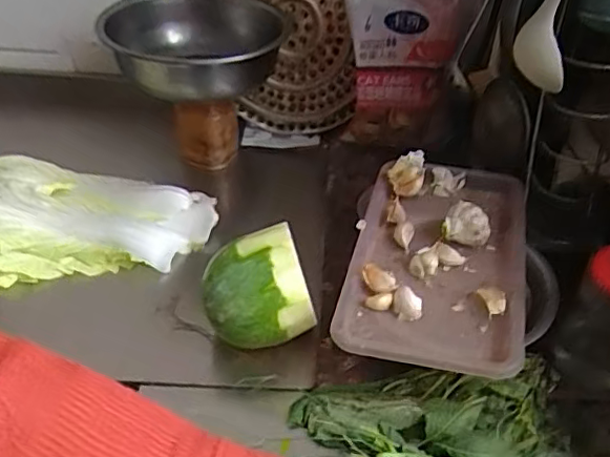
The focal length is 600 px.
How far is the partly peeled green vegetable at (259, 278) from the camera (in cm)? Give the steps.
Endpoints: (241, 236), (274, 347)
Physical span: about 10.7 cm
Apparent span = sqrt((274 - 241)^2 + (347 - 236)^2) = 116 px
Distance from the camera = focal length * physical span / apparent span = 600 * 10.7 / 116 = 55.3 cm
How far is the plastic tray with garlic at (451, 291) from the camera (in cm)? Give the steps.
Endpoints: (442, 166), (442, 370)
Physical span: about 19.1 cm
Apparent span = 370 - 166 = 204 px
Distance from the camera = focal length * physical span / apparent span = 600 * 19.1 / 204 = 56.2 cm
